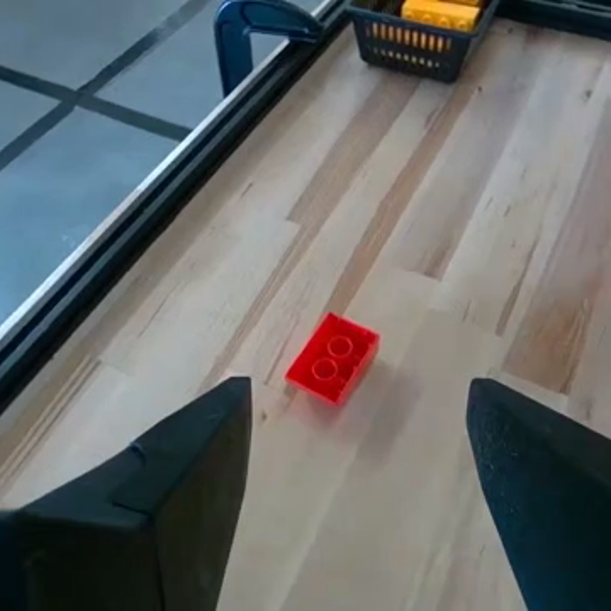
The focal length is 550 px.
> Is the red block at a distance of less than 9.6 inches from the tips of the gripper fingers? Write 1 for yes and 0 for no.
1
